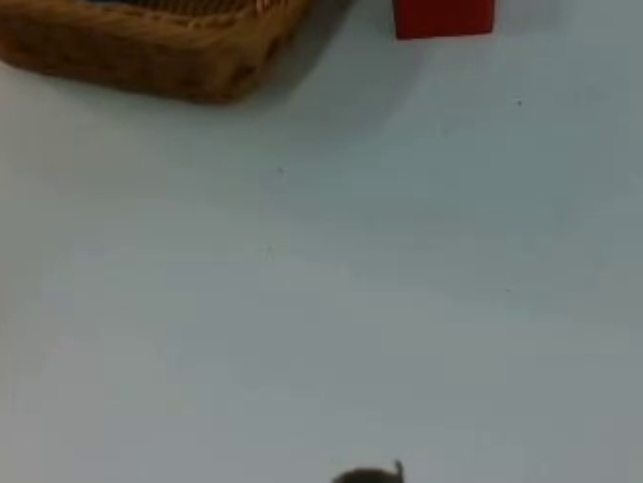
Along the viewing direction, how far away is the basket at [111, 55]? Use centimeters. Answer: 54.7
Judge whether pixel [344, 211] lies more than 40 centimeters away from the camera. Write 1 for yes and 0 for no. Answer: 1
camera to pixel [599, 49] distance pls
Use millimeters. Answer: 581
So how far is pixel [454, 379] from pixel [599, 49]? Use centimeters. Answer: 20.9
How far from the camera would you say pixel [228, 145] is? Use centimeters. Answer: 55.0
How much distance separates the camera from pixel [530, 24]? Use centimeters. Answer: 59.6
